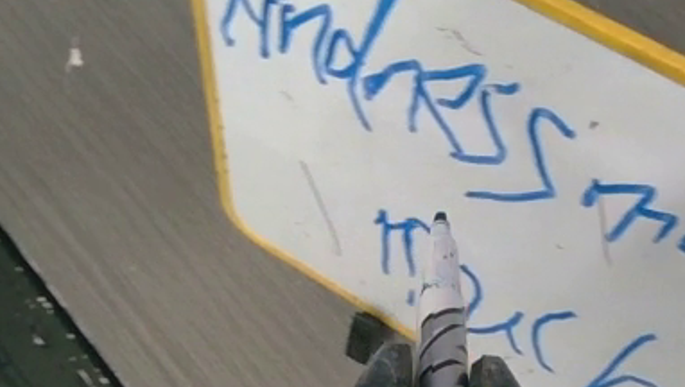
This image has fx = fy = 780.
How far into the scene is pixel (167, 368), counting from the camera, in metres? 0.45 m.
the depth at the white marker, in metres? 0.14 m.
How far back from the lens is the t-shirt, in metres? Not in this picture.
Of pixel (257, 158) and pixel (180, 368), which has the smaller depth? Pixel (257, 158).
